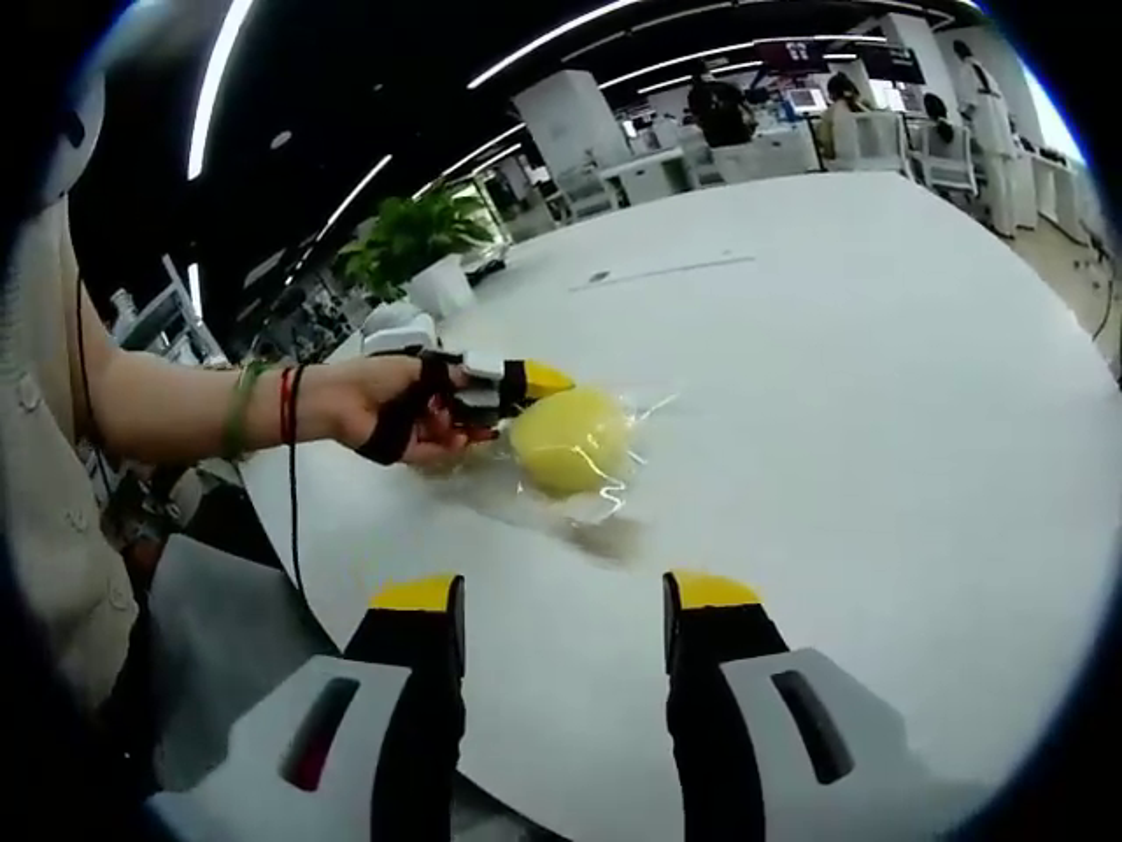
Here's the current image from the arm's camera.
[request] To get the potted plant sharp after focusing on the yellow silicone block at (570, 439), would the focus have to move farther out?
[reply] yes
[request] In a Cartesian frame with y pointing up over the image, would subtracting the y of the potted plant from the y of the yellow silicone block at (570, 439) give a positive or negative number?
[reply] negative
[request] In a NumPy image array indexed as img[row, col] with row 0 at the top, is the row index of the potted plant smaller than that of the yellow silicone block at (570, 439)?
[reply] yes
